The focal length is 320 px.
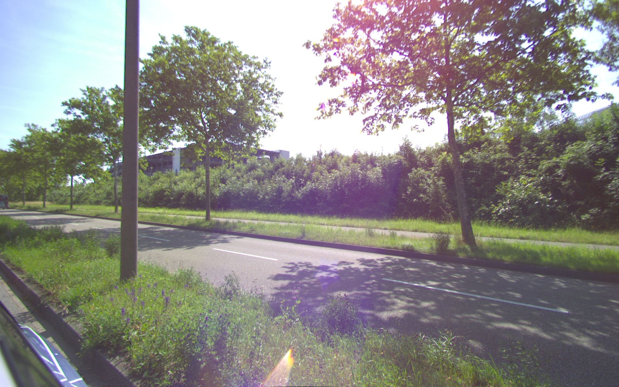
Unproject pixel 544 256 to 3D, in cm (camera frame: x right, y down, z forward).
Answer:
(571, 149, 767)

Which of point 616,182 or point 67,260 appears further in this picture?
point 616,182

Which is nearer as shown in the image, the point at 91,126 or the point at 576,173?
the point at 576,173

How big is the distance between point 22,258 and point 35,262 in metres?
0.60

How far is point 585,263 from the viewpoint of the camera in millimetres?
6985

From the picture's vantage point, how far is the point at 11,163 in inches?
1808

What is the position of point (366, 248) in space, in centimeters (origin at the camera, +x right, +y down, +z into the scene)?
(194, 170, 1010)

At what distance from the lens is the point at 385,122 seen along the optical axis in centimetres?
1313

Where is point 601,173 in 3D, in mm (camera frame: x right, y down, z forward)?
(16047, -1020, 17418)

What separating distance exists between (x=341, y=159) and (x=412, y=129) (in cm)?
1961

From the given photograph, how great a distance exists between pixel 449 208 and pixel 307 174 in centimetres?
1416

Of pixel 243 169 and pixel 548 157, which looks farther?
pixel 243 169

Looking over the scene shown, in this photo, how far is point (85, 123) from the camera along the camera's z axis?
30132 mm

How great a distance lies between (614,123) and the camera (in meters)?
18.9

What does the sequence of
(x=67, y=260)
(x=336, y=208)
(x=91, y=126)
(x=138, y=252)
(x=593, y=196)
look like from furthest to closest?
(x=91, y=126), (x=336, y=208), (x=593, y=196), (x=138, y=252), (x=67, y=260)

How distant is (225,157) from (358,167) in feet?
35.5

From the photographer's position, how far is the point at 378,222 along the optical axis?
69.4ft

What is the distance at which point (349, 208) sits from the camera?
24288 mm

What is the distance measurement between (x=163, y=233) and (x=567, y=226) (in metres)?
20.1

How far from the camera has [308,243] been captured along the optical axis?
11.6 meters

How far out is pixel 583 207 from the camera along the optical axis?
680 inches

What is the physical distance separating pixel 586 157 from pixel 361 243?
646 inches

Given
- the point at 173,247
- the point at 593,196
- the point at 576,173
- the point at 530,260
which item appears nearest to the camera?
the point at 530,260
